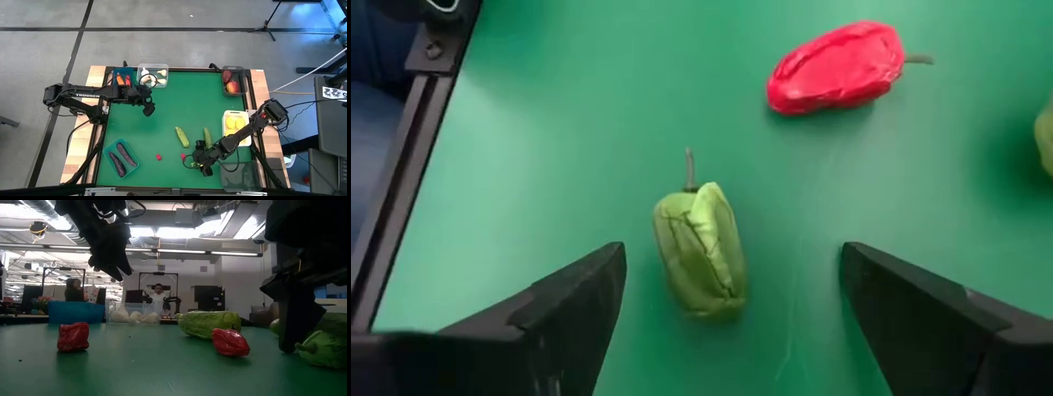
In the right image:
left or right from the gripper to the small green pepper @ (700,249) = Left
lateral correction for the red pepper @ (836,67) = Right
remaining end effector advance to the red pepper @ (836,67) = 0.02m
